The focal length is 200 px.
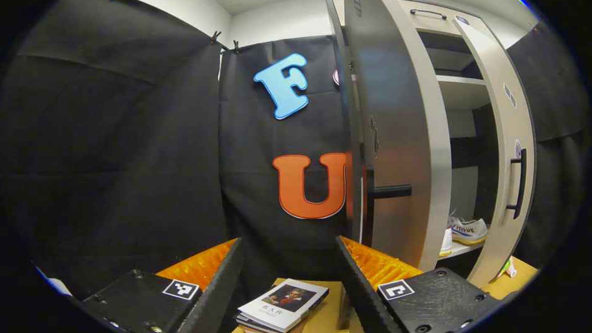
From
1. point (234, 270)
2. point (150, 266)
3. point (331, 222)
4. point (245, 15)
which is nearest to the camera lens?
point (234, 270)

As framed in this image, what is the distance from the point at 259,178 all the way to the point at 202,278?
0.74m

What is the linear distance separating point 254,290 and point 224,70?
50.13 inches

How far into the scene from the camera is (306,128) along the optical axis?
81.5 centimetres

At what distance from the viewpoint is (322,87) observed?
31.52 inches

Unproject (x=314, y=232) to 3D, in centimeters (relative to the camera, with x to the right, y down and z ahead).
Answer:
(7.5, 31.7, 79.4)

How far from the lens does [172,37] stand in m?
0.52

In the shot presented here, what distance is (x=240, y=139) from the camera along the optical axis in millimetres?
817

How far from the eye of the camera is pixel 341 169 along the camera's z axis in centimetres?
79.0

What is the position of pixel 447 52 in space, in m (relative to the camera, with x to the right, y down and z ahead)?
(0.431, -0.354, 0.345)

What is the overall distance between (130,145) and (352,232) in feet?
2.16

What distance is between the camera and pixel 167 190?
57.0 centimetres

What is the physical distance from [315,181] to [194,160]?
0.48m

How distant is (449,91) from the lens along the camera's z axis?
0.35 meters

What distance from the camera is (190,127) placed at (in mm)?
667

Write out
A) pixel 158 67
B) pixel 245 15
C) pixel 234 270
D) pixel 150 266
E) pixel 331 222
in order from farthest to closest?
pixel 245 15
pixel 331 222
pixel 158 67
pixel 150 266
pixel 234 270

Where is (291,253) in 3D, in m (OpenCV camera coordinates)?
(-0.019, 0.435, 0.804)

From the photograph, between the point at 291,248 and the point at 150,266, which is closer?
the point at 150,266

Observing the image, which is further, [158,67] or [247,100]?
[247,100]

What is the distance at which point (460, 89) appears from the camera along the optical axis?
1.034ft

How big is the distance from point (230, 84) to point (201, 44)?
279mm

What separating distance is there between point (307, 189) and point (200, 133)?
0.50 metres

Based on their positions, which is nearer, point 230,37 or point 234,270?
point 234,270
